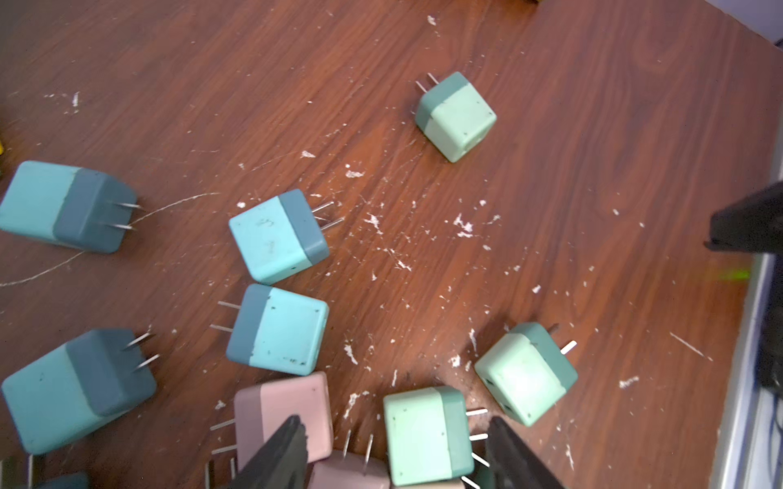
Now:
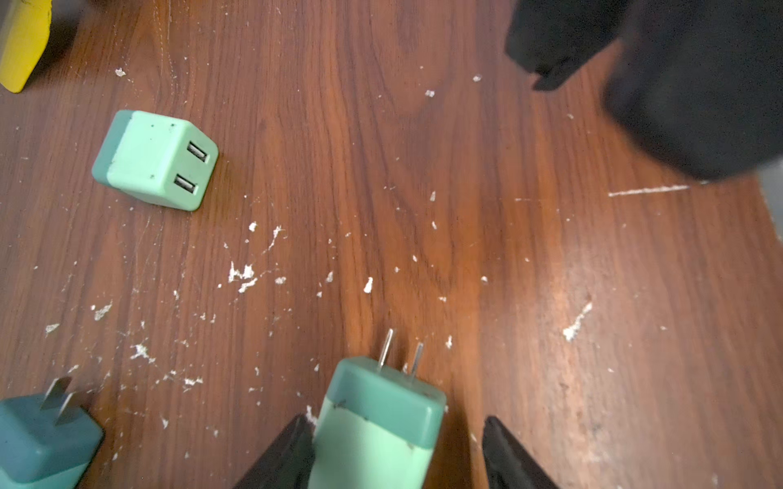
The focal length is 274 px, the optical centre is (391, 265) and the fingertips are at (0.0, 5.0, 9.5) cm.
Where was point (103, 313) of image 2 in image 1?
[354, 176]
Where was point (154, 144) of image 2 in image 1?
[475, 114]
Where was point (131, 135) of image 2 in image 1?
[463, 96]
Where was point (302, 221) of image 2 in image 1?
[514, 223]
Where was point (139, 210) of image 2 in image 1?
[408, 128]
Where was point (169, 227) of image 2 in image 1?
[426, 157]
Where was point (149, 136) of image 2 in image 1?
[473, 106]
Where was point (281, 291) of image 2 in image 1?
[484, 254]
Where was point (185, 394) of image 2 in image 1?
[395, 270]
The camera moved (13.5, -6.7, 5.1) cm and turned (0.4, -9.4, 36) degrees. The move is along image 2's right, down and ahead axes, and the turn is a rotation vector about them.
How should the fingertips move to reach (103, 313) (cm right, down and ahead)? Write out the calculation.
In image 1: (354, 176)
Lens distortion: small
Corrected for the turn = (354, 176) rotated by (-0.4, 9.4, -36) degrees = (353, 204)
Parallax in x = 353 - 103 = 250 px
Pixels from centre = 353 - 391 = -38 px
Depth = (focal length * move right - pixels from centre * move ahead) / parallax = (274 * 13.5 - (-38) * 5.1) / 250 = (3699 - (-193.8)) / 250 = 3892.8 / 250 = 15.6 cm
Right of the camera ~ -16.5 cm
Down from the camera ~ 2.5 cm
Offset = (right, down, depth) - fingertips = (-16.5, 2.5, 15.6) - (0.0, 5.0, 9.5) = (-16.5, -2.5, 6.1) cm
Between the fingers? no
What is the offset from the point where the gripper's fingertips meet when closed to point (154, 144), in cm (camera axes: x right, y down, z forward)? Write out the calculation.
In image 1: (475, 114)
Lens distortion: small
Corrected for the turn = (475, 114) rotated by (-0.4, 9.4, -36) degrees = (413, 76)
Parallax in x = 413 - 154 = 259 px
Pixels from centre = 413 - 391 = 22 px
Depth = (focal length * move right - pixels from centre * move ahead) / parallax = (274 * 13.5 - 22 * 5.1) / 259 = (3699 - 112.2) / 259 = 3586.8 / 259 = 13.8 cm
Right of the camera ~ -12.0 cm
Down from the camera ~ -5.8 cm
Offset = (right, down, depth) - fingertips = (-12.0, -5.8, 13.8) - (0.0, 5.0, 9.5) = (-12.0, -10.8, 4.3) cm
Between the fingers? no
